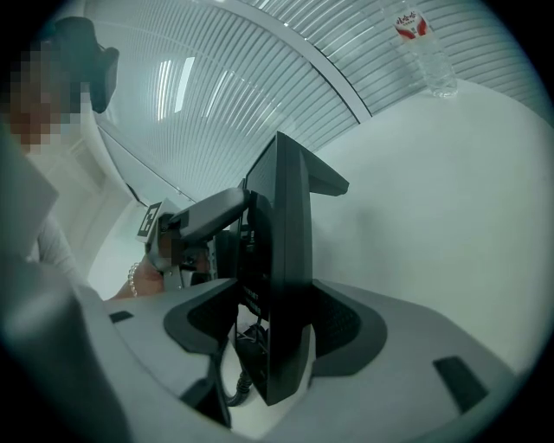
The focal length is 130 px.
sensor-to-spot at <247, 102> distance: 12.6 inches.
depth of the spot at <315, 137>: 14.2 inches.
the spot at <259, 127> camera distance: 15.1 inches.
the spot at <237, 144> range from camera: 18.0 inches.
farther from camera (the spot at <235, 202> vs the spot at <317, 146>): The spot at <317, 146>.
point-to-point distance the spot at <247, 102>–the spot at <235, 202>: 16.2 inches.
